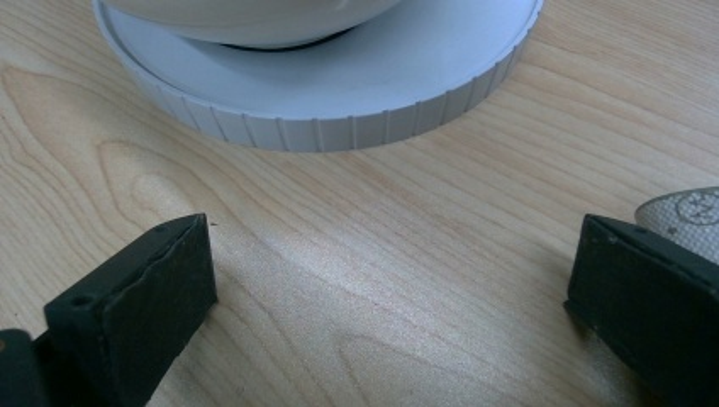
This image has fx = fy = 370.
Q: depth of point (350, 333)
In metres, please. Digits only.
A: 0.09
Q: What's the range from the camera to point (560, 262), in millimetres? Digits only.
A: 100
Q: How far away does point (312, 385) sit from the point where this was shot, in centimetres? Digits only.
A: 9
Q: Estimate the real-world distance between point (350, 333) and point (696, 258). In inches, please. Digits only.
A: 3
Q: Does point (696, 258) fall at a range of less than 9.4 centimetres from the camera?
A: yes
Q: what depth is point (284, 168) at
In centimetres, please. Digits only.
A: 11
